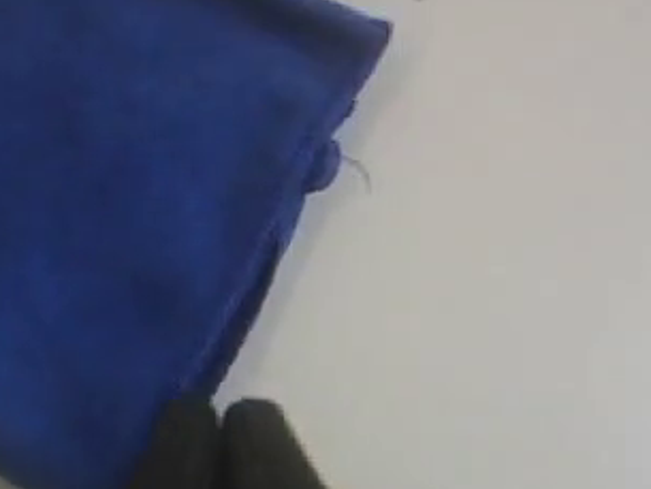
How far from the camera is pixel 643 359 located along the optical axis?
0.31 m

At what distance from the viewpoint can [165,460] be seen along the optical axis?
99 millimetres

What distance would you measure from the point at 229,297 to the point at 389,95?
0.09 m

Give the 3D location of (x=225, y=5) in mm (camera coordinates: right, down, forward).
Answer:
(-31, -75, 325)

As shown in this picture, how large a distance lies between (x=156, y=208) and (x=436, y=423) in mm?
96

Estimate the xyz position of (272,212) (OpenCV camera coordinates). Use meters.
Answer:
(-0.015, -0.009, 0.293)

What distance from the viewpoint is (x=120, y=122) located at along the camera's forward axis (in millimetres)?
305

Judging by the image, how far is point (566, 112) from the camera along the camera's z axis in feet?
1.11

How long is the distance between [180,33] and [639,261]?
15.2cm

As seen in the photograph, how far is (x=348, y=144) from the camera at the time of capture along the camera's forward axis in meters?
0.33

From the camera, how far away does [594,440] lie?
295mm

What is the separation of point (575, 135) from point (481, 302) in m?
0.07

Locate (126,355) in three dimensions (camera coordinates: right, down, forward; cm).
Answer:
(-5.2, 2.9, 27.2)

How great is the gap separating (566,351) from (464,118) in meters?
0.08

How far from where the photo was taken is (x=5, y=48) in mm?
314

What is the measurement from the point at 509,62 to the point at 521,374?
0.10m

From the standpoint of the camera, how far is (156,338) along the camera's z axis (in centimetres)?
27.5

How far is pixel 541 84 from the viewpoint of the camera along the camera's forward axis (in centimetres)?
34.2
